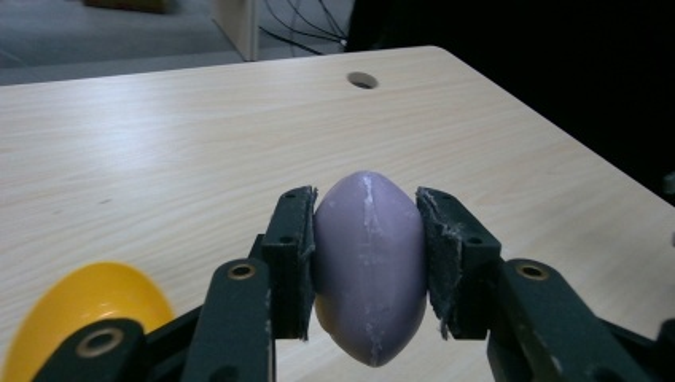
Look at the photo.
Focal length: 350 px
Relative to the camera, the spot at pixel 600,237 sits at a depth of 15.2 in.
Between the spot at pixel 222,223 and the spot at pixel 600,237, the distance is 16.0 in.
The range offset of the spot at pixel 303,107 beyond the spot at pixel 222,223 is 5.8 in.
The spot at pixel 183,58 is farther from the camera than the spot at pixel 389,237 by 74.2 in.
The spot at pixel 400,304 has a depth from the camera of 3.2 in.
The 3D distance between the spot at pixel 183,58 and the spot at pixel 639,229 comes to 84.7 in.
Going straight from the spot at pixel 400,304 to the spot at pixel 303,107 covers 15.7 in.
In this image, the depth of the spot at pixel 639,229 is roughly 16.0 in.
